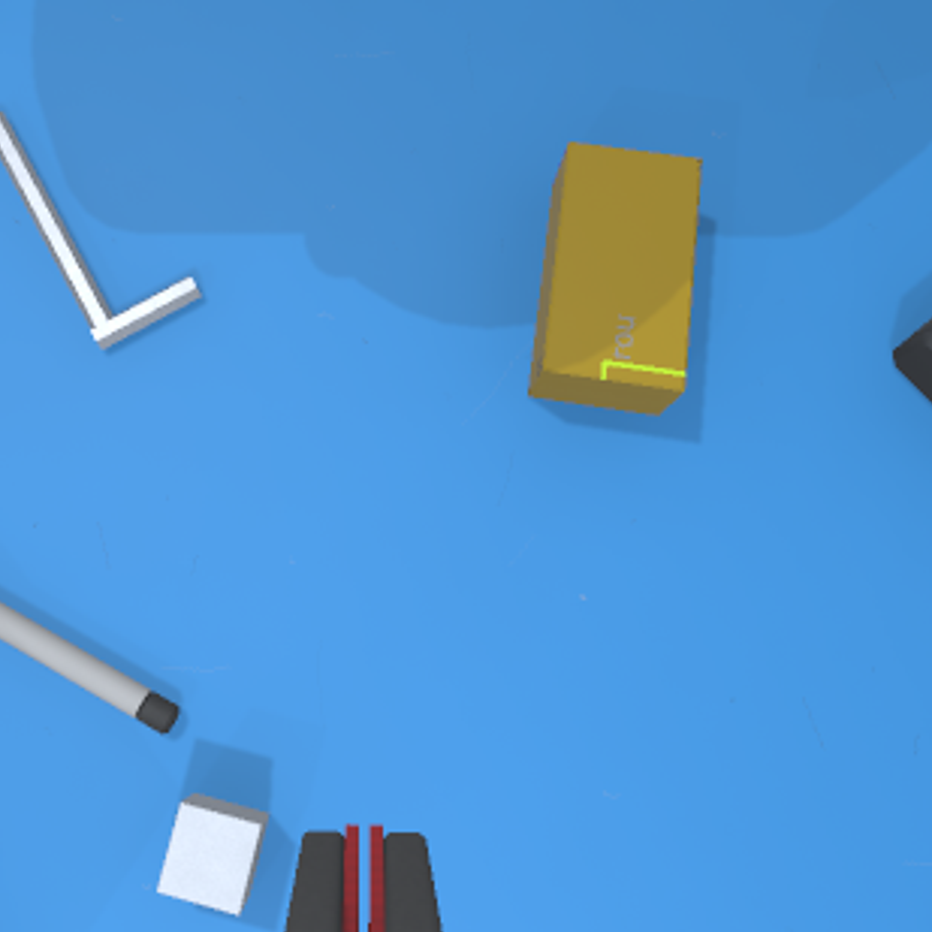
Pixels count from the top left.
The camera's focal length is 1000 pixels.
how far ahead along the gripper direction is the hex key
Answer:
About 20.7cm
how far ahead along the gripper direction is the surface at [912, 260]
Answer:
About 21.2cm
how far ahead along the gripper direction is the box at [616, 278]
Answer:
About 18.0cm
